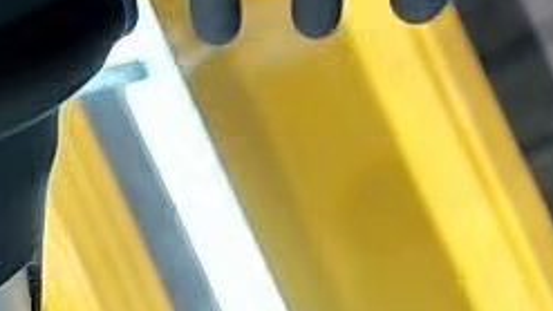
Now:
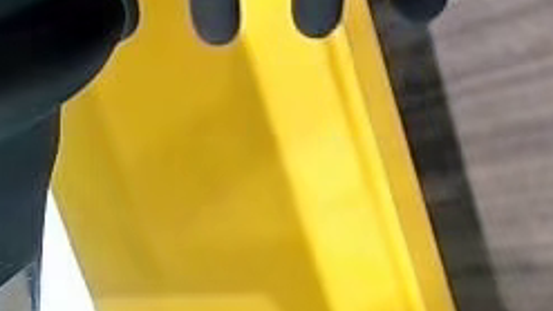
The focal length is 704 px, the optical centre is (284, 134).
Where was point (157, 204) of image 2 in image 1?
out of view
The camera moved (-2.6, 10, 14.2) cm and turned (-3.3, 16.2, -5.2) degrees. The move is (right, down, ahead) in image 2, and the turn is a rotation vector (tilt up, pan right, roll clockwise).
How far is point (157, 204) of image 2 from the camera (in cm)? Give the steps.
In image 1: out of view, so can't triangulate
Depth ≈ 64.7 cm
